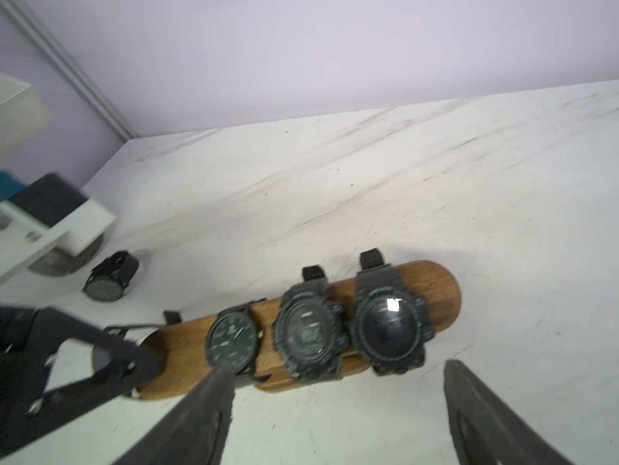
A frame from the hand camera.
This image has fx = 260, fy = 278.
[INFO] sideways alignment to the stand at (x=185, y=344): 11.8 centimeters left
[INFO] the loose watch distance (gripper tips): 39.4 centimeters
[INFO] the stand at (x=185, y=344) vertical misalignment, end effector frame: 7.9 centimeters down
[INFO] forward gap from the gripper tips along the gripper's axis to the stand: 8.0 centimeters
